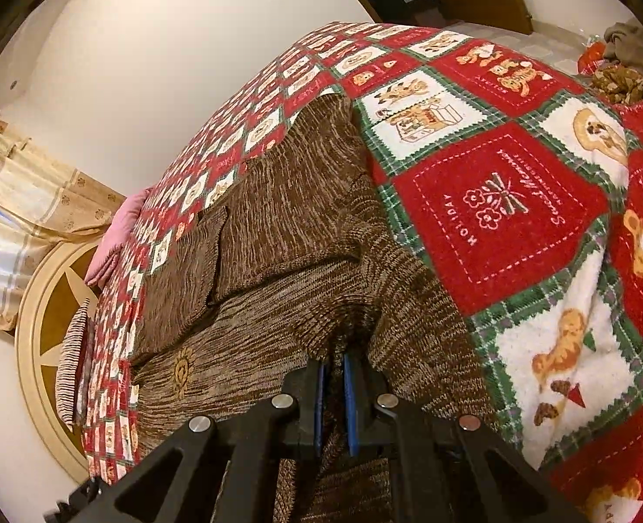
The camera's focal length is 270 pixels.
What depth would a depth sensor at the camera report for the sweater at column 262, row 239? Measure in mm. Approximately 209mm.
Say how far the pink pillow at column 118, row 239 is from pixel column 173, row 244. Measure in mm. Approximately 1034mm.
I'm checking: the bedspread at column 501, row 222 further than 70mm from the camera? Yes.
